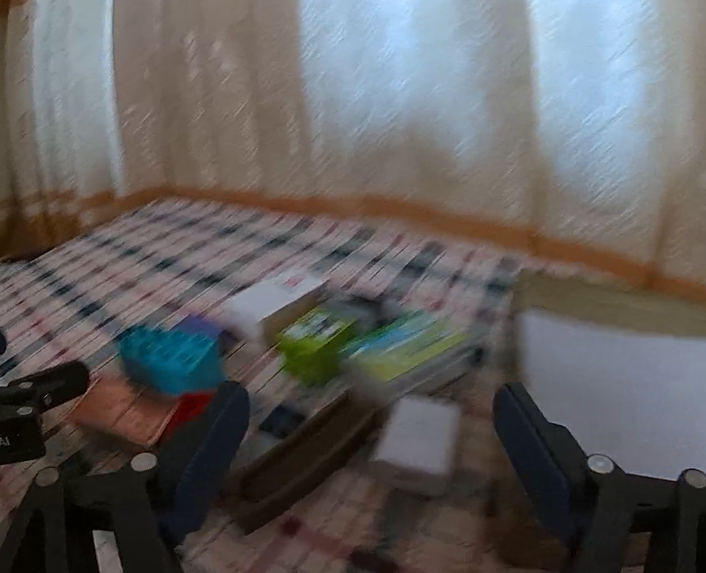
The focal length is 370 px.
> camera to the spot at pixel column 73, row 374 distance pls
Around 0.141 metres
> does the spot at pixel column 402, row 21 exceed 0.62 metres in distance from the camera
No
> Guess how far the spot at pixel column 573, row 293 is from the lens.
Around 0.264 metres
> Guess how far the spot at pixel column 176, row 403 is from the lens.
Around 0.188 metres
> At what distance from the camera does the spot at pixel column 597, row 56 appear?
Around 0.240 metres
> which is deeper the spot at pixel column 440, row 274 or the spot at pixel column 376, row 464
The spot at pixel column 440, row 274
